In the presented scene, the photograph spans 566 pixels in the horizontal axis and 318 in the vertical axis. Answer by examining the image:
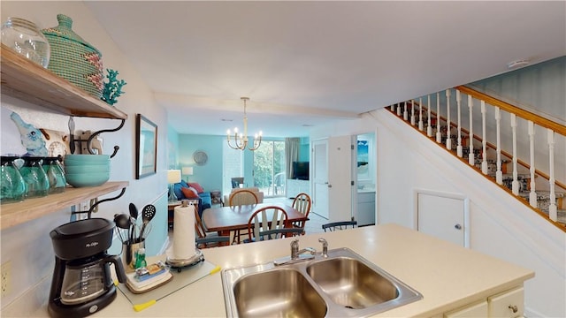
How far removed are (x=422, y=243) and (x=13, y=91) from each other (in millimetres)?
2082

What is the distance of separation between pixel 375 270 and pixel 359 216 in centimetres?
367

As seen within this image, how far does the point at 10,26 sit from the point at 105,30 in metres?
1.02

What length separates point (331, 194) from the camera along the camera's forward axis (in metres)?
4.86

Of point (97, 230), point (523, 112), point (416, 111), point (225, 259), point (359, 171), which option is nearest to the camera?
point (97, 230)

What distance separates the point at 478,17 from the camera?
1315mm

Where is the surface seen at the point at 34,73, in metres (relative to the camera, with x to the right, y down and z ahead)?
(-0.59, -0.20, 0.54)

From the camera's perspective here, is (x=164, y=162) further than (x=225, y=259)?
Yes

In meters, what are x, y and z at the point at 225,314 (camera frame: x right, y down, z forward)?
(-0.21, 0.57, 0.84)

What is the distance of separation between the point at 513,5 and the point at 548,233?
1884 mm

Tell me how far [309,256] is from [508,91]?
3.54 m

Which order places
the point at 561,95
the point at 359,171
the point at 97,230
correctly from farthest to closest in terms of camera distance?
1. the point at 359,171
2. the point at 561,95
3. the point at 97,230

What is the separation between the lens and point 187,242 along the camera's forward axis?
115 centimetres

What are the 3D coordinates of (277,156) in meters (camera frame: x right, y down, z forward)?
(-0.22, -0.08, 8.50)

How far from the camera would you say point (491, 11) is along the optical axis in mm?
1263

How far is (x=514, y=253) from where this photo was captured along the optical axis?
2148mm

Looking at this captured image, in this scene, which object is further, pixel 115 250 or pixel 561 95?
pixel 561 95

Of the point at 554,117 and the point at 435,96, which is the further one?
the point at 435,96

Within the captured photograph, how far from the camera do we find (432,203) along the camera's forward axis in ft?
9.75

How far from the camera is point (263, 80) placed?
2381 mm

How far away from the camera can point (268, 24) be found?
1.39 m

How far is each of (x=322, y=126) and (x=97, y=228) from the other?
498 cm

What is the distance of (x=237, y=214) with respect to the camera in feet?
9.78
